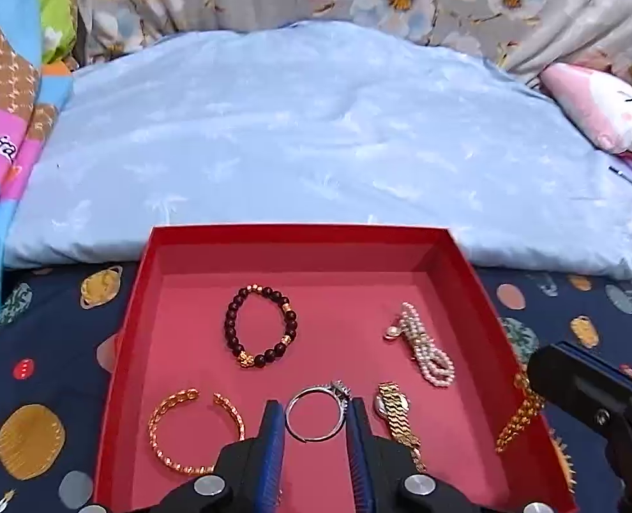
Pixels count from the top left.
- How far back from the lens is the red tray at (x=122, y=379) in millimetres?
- around 193 millimetres
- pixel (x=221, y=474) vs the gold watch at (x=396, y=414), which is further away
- the gold watch at (x=396, y=414)
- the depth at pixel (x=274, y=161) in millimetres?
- around 404 millimetres
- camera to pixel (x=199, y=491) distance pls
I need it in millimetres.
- around 69 millimetres
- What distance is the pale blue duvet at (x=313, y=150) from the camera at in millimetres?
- around 434 millimetres
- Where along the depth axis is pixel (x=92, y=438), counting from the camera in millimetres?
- around 197 millimetres
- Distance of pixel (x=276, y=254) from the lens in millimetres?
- around 310 millimetres
